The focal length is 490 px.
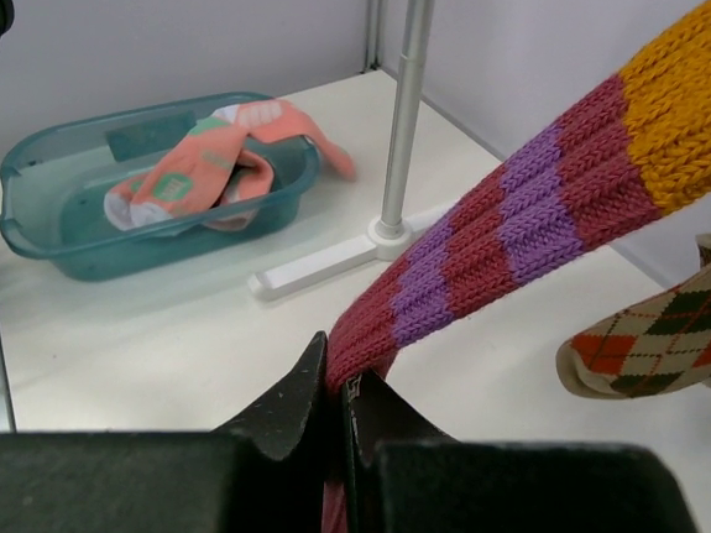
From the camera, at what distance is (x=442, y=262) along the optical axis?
0.309 feet

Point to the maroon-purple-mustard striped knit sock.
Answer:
(532, 212)

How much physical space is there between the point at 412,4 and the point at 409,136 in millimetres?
126

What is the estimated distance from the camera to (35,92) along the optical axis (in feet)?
2.351

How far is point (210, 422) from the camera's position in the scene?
0.458 m

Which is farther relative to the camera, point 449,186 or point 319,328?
point 449,186

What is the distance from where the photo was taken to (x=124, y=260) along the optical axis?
21.42 inches

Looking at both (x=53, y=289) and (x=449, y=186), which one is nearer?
(x=53, y=289)

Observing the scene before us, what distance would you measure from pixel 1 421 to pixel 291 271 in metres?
0.320

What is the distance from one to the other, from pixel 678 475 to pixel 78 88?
92.0 cm

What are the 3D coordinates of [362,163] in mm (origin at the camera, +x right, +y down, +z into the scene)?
(11, -156, 741)

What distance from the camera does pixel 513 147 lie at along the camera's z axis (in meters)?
0.770

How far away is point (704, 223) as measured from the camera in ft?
1.849

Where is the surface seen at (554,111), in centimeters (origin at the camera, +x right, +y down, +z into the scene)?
(27.8, -21.5, 68.2)

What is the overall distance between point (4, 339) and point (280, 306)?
29.7 cm

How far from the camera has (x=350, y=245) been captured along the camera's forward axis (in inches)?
23.51

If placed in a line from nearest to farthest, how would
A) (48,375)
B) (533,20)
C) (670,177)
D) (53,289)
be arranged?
(670,177) → (48,375) → (53,289) → (533,20)

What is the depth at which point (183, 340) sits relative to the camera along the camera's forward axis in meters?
0.517
